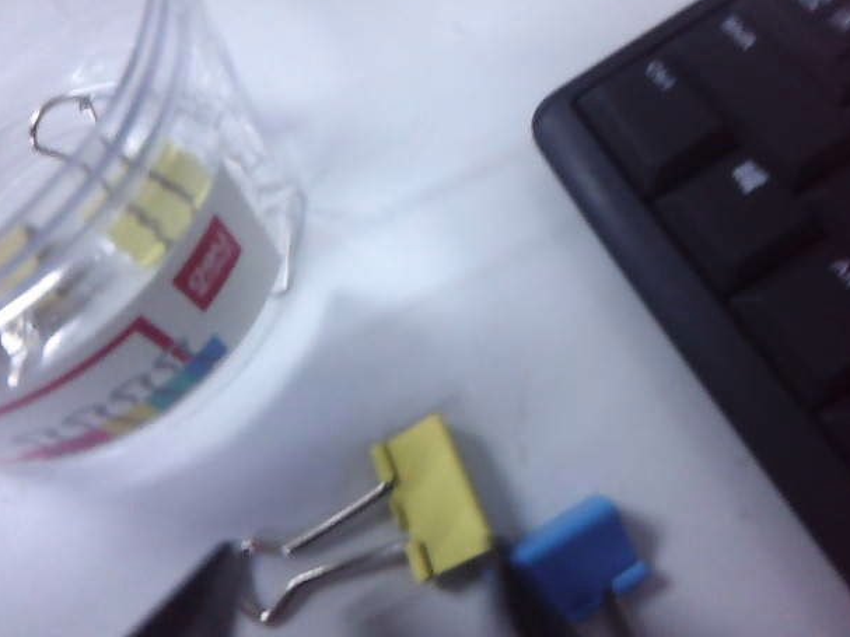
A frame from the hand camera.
If the robot's other arm moved the blue clip at (577, 556) into line with this gripper, toward which side of the image would it move it? Left
Along the horizontal axis of the image, is the blue clip at (577, 556) left or right of the yellow clip at (433, 497)? Right
